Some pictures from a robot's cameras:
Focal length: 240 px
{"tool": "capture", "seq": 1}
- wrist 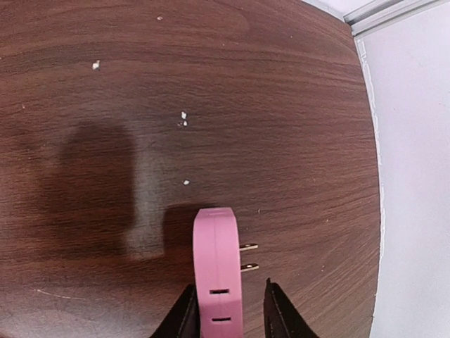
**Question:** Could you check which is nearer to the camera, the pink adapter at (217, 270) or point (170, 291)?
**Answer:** The pink adapter at (217, 270).

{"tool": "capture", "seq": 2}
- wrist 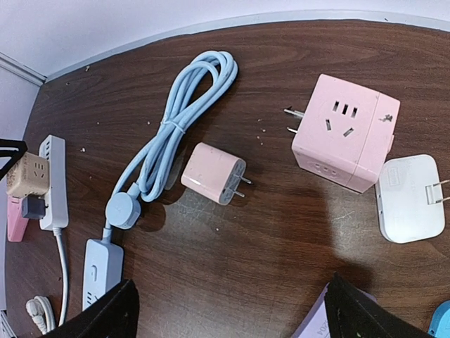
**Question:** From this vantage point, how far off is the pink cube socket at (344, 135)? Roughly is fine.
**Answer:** Around 13 centimeters.

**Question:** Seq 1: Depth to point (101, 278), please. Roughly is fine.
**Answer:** Around 10 centimeters.

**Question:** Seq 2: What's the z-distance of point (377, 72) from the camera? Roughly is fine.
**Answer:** Around 19 centimeters.

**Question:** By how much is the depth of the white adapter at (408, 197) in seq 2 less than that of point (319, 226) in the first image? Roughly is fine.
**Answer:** 4 centimeters.

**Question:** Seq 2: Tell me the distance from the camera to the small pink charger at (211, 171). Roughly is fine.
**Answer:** Around 20 centimeters.

